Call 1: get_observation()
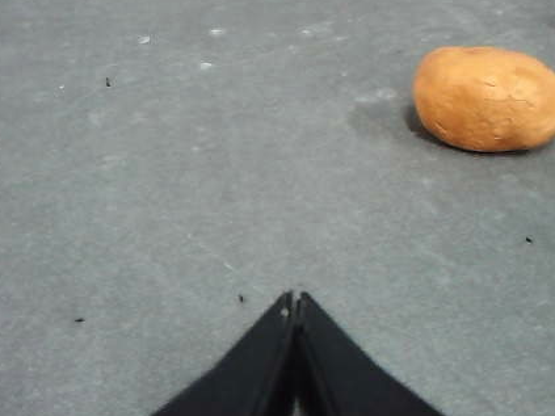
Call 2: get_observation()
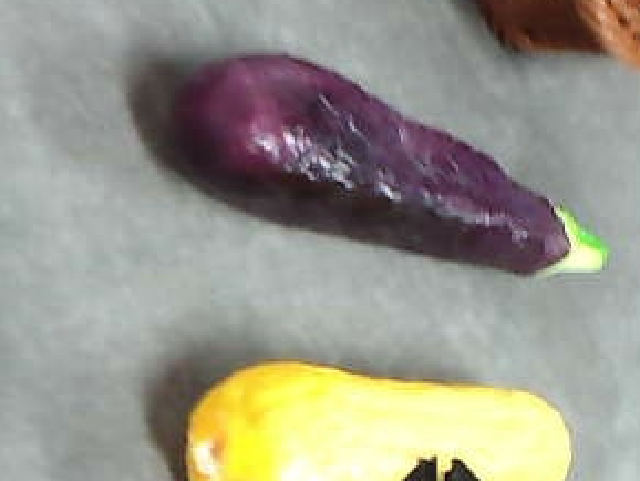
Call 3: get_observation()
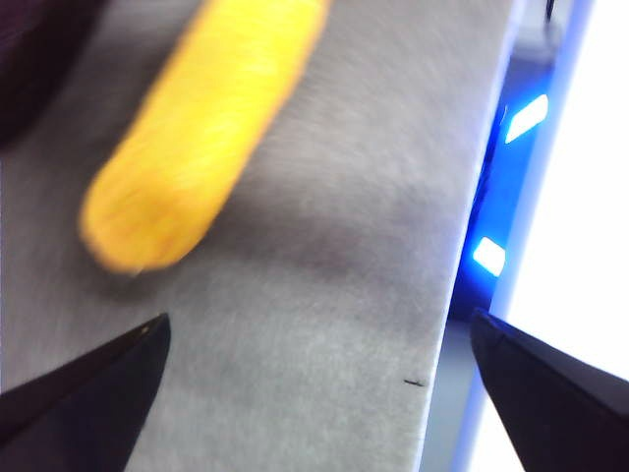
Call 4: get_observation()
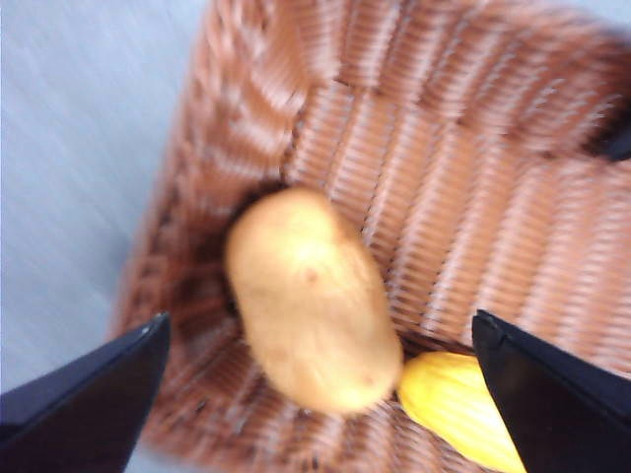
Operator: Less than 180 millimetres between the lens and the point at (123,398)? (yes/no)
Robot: Yes.
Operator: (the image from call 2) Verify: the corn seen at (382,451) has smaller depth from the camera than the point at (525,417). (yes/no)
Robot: Yes.
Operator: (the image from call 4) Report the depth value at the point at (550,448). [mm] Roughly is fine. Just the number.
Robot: 86
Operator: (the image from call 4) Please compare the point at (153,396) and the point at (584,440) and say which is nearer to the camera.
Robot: point at (584,440)
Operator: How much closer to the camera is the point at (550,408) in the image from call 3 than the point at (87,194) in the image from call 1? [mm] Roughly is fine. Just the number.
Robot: 263
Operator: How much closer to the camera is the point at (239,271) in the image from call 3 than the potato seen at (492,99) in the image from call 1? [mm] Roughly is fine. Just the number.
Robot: 139
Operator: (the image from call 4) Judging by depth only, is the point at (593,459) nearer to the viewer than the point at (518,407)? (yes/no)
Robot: Yes.
